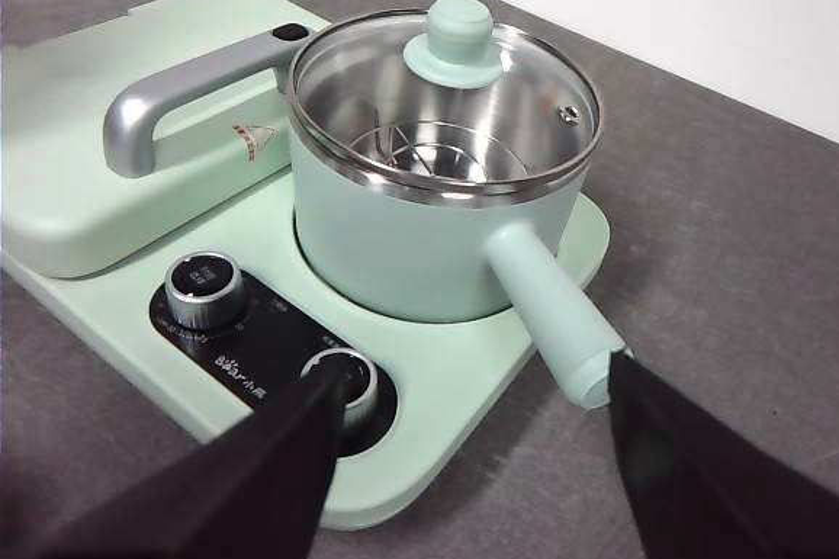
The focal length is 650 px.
If this photo were rotated 180 degrees, would the knob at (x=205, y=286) end up to the right or left of the lid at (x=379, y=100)?
Answer: right
Which direction, right or left, is a sideways-moving arm going if it passes over the knob before the lid?
Answer: right
Viewing this photo on a small screen that starts at the top and scrolls down, which of the lid or the knob comes into view first?
Answer: the lid
